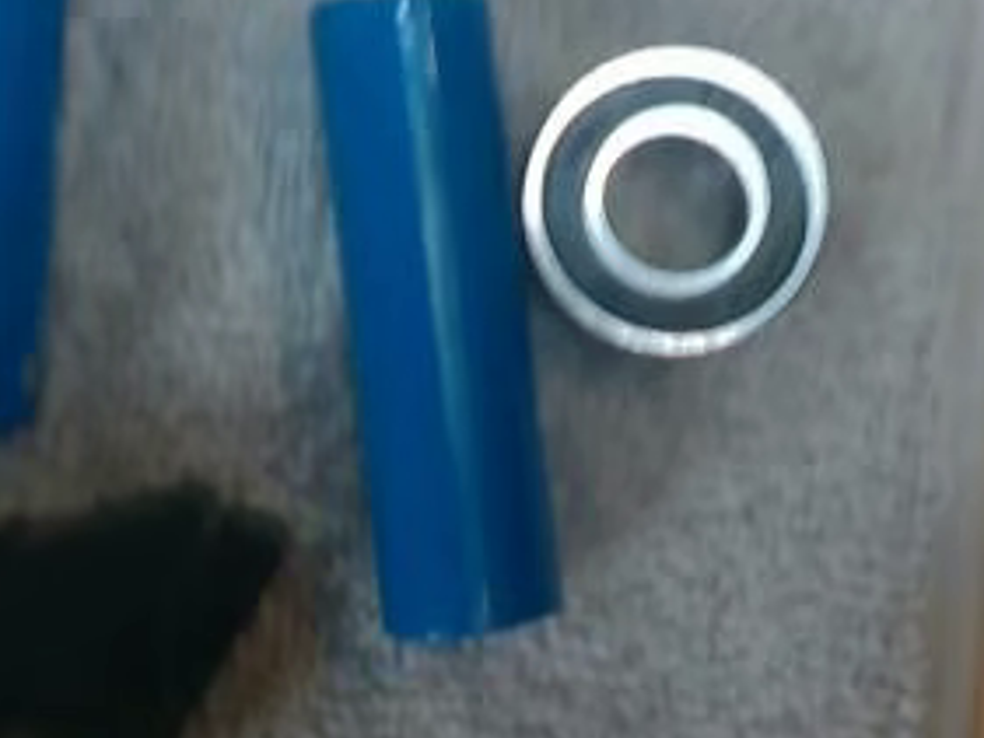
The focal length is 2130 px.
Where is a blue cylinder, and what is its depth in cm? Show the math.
Position in the image: (407, 64)
Edge pixels: (353, 323), (523, 303)
Size in the image = √((523 − 353)² + (323 − 303)²) = 171 px
Actual size ≈ 1.6 cm
Distance = focal length × actual size / size in the image = 2130 × 1.6 / 171 = 19.9 cm
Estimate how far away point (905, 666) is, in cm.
22.4
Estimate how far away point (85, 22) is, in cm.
21.2
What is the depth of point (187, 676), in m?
0.20
